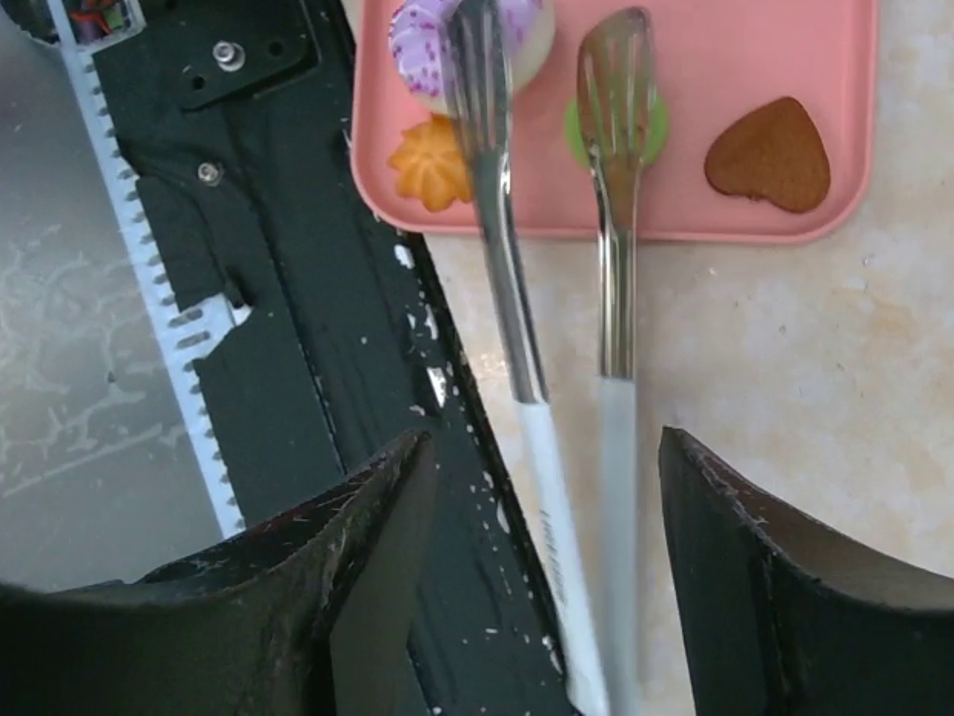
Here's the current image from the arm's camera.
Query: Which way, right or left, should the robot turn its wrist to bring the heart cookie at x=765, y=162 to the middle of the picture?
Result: right
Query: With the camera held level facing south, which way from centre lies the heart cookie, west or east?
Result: west
